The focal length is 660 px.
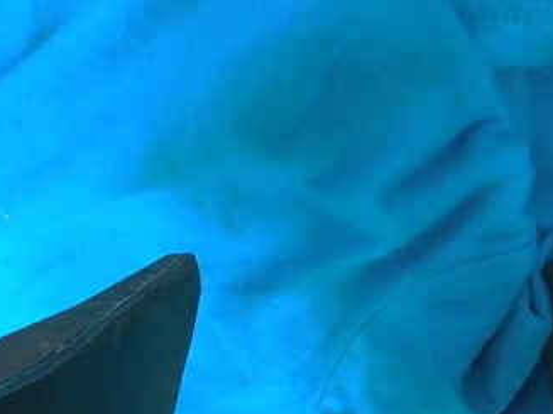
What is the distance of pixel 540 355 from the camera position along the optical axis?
0.460ft

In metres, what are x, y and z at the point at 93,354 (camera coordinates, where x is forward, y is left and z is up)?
(0.103, 0.027, -0.022)

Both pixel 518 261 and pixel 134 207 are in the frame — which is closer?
pixel 518 261

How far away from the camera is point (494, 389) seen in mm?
142

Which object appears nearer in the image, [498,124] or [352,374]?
[498,124]

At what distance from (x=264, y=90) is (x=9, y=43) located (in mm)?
65

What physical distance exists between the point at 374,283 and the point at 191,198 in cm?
4.7

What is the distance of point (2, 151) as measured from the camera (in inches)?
6.83

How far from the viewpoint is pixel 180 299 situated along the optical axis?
5.69 inches

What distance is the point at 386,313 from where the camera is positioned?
0.153 m

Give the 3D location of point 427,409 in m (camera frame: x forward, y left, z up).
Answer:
(0.149, -0.035, -0.047)

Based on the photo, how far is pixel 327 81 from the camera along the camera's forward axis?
0.467ft

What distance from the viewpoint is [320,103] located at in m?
0.145

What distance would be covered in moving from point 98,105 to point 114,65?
0.011 meters

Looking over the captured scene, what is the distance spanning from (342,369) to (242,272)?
0.112 feet

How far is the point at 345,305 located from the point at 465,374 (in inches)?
1.27

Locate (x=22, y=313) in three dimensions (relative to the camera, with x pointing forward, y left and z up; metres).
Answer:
(0.195, 0.069, -0.030)

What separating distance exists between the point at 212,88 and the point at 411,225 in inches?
2.11

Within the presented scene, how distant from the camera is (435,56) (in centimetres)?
13.2

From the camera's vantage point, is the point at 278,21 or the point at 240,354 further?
the point at 240,354

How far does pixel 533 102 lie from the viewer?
0.132m
